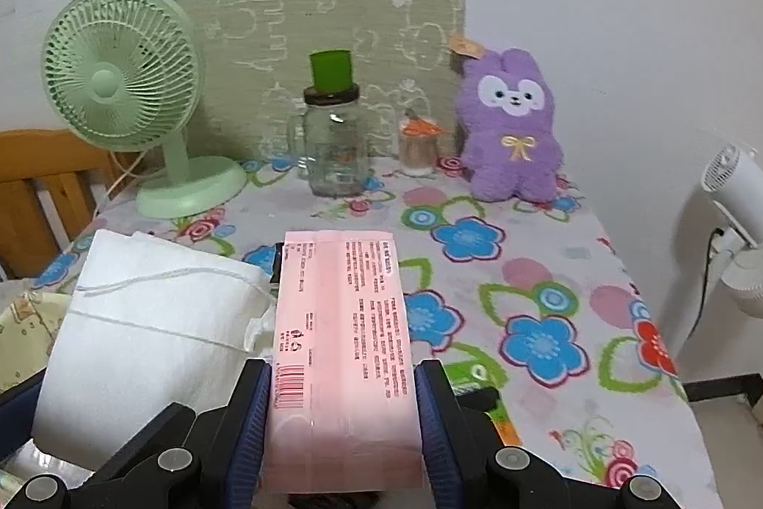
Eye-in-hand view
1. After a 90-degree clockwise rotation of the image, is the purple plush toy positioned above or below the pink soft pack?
below
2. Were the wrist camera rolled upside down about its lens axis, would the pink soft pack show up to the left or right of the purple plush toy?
right
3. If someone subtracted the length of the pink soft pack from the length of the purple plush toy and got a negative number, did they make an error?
yes
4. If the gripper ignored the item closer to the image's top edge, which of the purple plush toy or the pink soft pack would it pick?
the pink soft pack
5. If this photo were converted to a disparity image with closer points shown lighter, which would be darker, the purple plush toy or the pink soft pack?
the purple plush toy
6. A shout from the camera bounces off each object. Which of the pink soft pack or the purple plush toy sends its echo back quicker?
the pink soft pack
